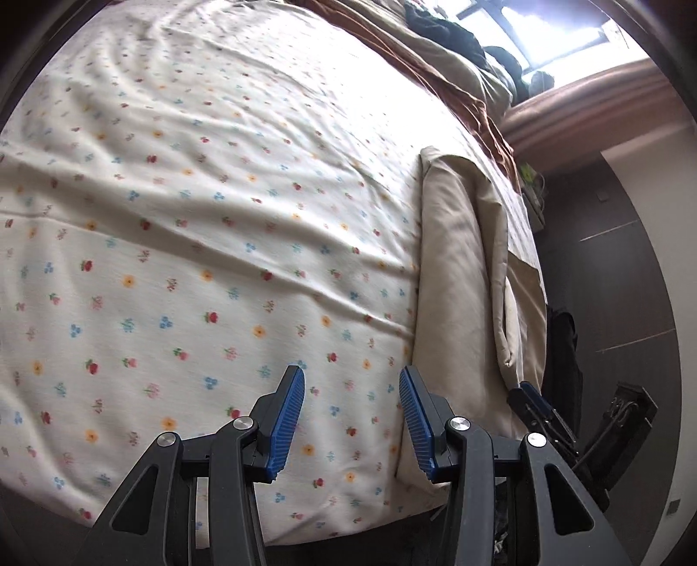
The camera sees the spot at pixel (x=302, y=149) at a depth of 21.0 cm.
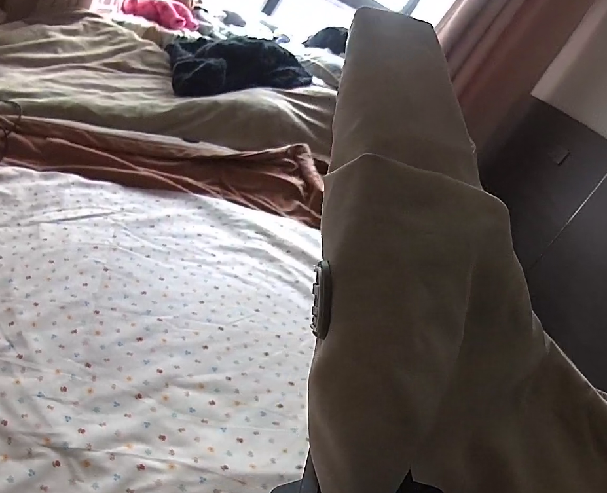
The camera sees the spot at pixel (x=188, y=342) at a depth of 46.9 cm.
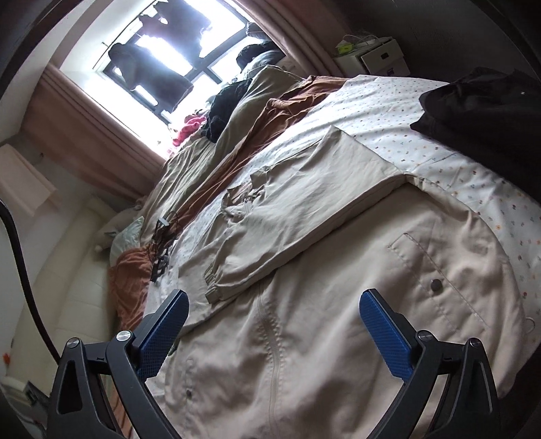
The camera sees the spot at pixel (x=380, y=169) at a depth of 32.5 cm.
